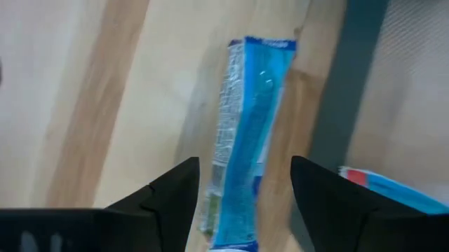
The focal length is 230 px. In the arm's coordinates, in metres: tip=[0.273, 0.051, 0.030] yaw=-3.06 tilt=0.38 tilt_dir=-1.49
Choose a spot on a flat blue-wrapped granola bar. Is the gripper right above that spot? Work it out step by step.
Flat blue-wrapped granola bar: at (247, 133)
Spot straight below the gripper: (244, 163)
Error right in the image ≈ 0.001 m
Error up in the image ≈ 0.017 m
Image right, in the arm's axes = (cos(yaw), sin(yaw)) = (cos(-3.06), sin(-3.06)) = (-0.997, -0.082)
Image up, in the arm's axes = (-sin(yaw), cos(yaw)) = (0.082, -0.997)
Move = error right × image right + error up × image up = 0.001 × (-0.997, -0.082) + 0.017 × (0.082, -0.997) = (0.000, -0.017) m
New position = tip + move = (0.273, 0.051) + (0.000, -0.017) = (0.273, 0.034) m
Length of the move = √(0.000² + (-0.017)²) = 0.017 m
Lined up (within 0.02 m)? 0.017 < 0.02, so yes
